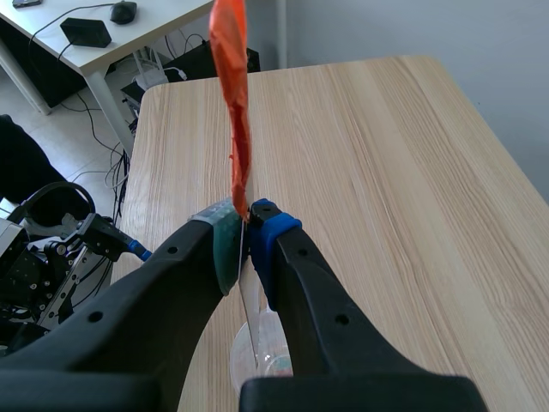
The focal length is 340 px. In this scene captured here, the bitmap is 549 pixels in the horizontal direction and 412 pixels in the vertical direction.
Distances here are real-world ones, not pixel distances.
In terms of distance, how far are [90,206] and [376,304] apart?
100.1 centimetres

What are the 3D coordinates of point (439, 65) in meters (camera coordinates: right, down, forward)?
(0.324, -0.282, 0.675)

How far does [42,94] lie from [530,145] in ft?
7.072

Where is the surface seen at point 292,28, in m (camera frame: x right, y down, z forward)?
(0.046, -0.675, 1.281)

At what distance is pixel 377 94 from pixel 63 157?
155.0cm

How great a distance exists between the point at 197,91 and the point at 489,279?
58.5 centimetres

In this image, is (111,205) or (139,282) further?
(111,205)

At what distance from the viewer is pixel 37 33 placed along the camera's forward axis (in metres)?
0.846

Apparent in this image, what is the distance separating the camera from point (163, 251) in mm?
87

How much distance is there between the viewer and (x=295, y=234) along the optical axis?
0.326ft

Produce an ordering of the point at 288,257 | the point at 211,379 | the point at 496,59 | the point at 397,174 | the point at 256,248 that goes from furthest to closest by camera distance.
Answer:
1. the point at 496,59
2. the point at 397,174
3. the point at 211,379
4. the point at 256,248
5. the point at 288,257

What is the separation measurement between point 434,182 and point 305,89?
30.2 centimetres

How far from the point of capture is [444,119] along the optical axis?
58.1 centimetres

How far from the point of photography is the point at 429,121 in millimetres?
580

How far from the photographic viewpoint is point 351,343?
61 millimetres

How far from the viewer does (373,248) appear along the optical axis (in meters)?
0.444

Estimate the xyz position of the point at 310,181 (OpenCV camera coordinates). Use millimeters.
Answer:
(46, -35, 516)

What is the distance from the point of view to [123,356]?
62mm

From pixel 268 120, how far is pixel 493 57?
1.986 feet

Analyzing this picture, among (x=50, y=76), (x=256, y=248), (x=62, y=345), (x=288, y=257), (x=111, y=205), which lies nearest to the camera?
(x=62, y=345)

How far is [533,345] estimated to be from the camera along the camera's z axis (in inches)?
14.21

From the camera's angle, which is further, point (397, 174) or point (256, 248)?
point (397, 174)

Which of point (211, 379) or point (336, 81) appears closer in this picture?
point (211, 379)
